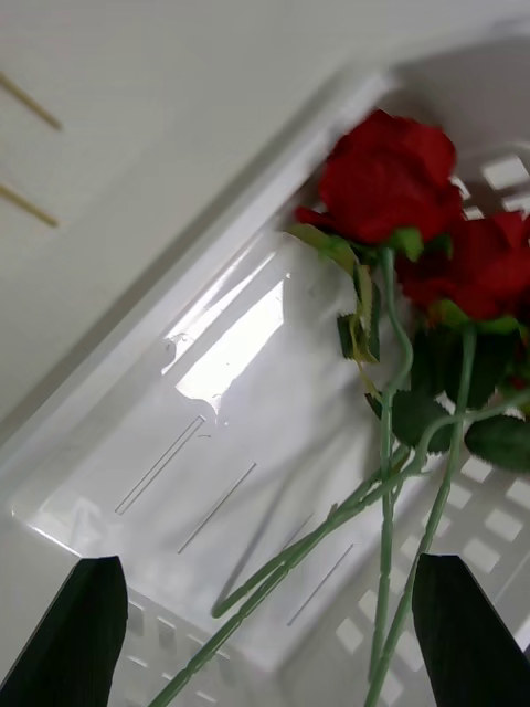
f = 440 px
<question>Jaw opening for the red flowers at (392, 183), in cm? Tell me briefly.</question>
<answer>Measured across, the red flowers at (392, 183) comes to 6.7 centimetres.</answer>
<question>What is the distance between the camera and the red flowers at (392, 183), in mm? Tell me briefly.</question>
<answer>The red flowers at (392, 183) appears at a camera distance of 208 millimetres.</answer>
